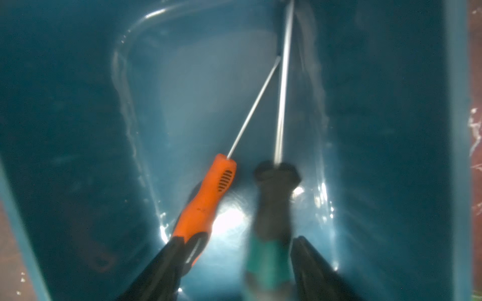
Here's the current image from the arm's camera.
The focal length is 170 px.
> Is the green-and-black screwdriver at (271, 235) left or right of the gripper, and by how much, in centimetres?
Right 1.9 cm
> Work out whether, in its camera frame, the gripper shifts up or down to point straight at the orange screwdriver at (206, 201).
Up
> What lateral correction lines the TCP up with the orange screwdriver at (206, 201), in centimetres?
Left 1.9 cm
> Looking down the gripper's axis, how far ahead of the tips is the orange screwdriver at (206, 201), in centimetres?
1.5 cm
